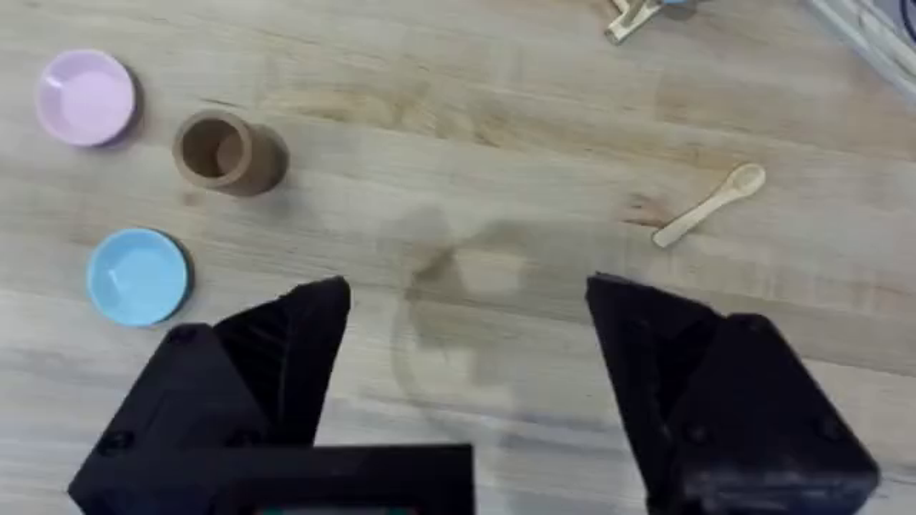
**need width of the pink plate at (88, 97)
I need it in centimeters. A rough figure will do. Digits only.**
8

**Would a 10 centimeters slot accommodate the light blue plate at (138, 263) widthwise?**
yes

